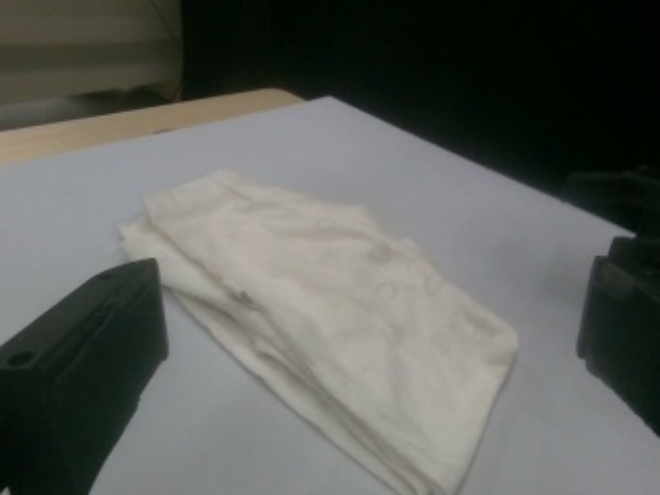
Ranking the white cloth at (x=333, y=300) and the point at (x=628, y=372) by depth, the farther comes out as the white cloth at (x=333, y=300).
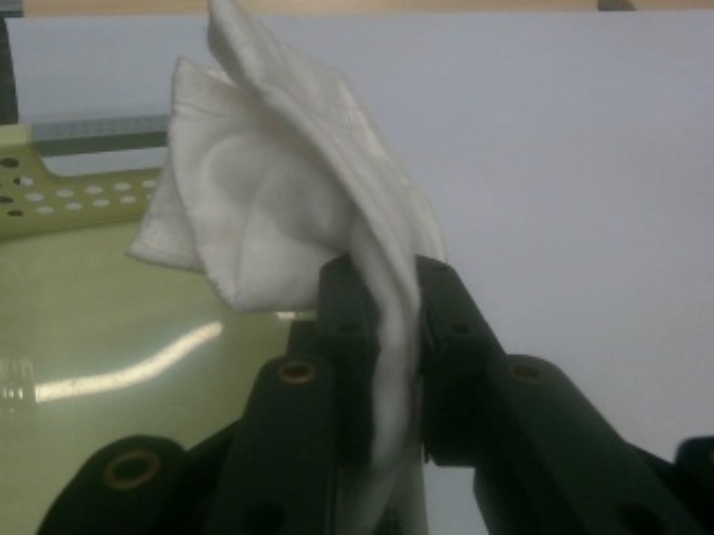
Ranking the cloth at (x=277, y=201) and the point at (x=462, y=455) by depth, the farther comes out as the cloth at (x=277, y=201).
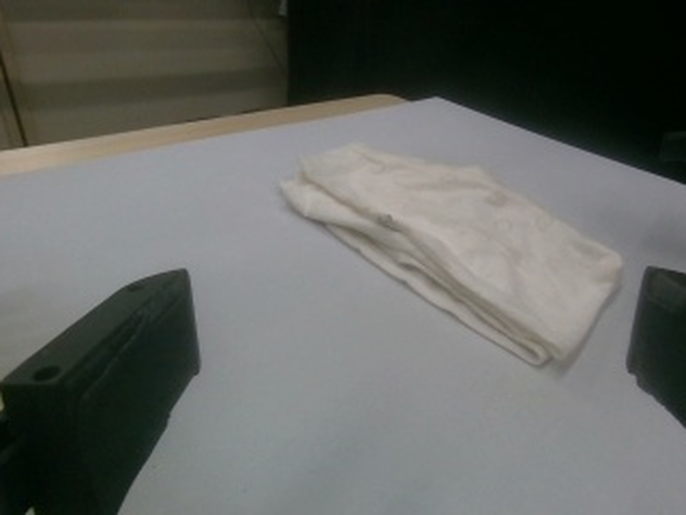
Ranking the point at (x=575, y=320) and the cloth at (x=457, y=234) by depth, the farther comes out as the cloth at (x=457, y=234).
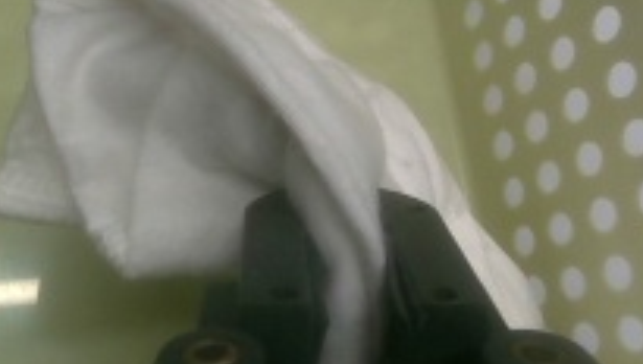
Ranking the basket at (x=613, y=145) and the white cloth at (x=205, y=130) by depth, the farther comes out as the basket.
